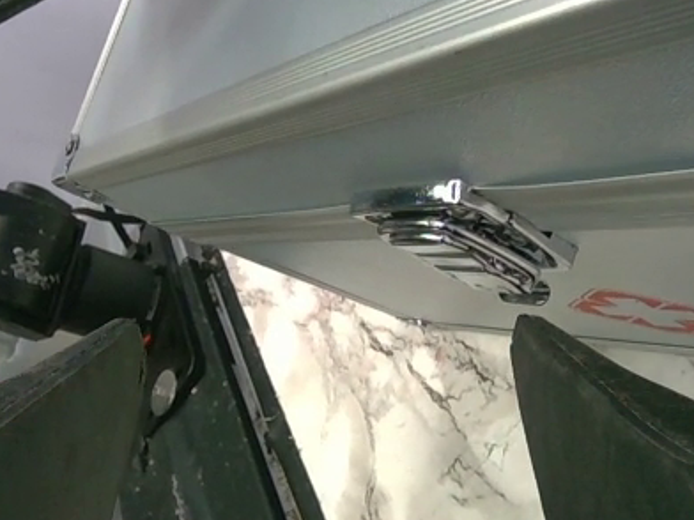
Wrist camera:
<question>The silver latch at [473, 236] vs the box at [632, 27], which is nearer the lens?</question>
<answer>the box</answer>
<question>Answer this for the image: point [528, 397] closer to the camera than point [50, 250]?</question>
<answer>yes</answer>
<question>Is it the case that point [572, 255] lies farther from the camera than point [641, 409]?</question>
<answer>yes</answer>
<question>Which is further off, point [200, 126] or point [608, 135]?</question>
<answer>point [200, 126]</answer>
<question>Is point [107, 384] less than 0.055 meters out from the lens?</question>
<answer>no</answer>
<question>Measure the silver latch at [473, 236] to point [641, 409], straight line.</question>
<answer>0.043 meters</answer>
